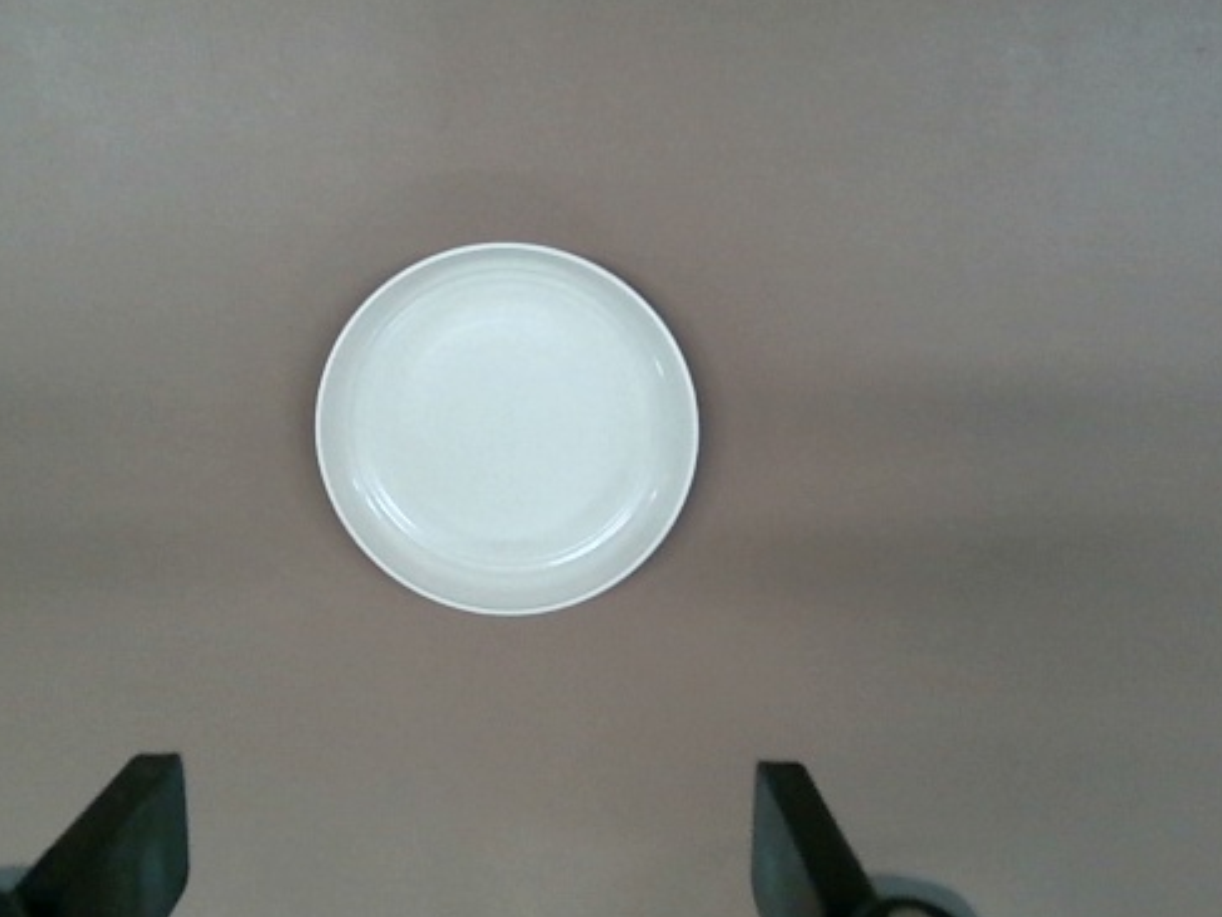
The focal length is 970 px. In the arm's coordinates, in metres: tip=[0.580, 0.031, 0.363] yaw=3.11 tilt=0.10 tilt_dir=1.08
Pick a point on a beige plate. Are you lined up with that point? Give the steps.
Beige plate: pixel (507, 427)
Spot straight below the gripper: (545, 401)
Offset right in the image ~ -0.022 m
Offset up in the image ~ -0.014 m
Image right, in the arm's axes = (cos(yaw), sin(yaw)) = (cos(3.11), sin(3.11)) = (-1.000, 0.032)
Image up, in the arm's axes = (-sin(yaw), cos(yaw)) = (-0.032, -1.000)
Move = offset right * image right + offset up * image up = -0.022 * (-1.000, 0.032) + (-0.014) * (-0.032, -1.000) = (0.022, 0.013) m
Target = tip + move = (0.580, 0.031) + (0.022, 0.013) = (0.602, 0.044) m
Length of the move = sqrt(0.022**2 + 0.013**2) = 0.026 m
Lined up (within 0.02 m)? 0.026 >= 0.02, so no
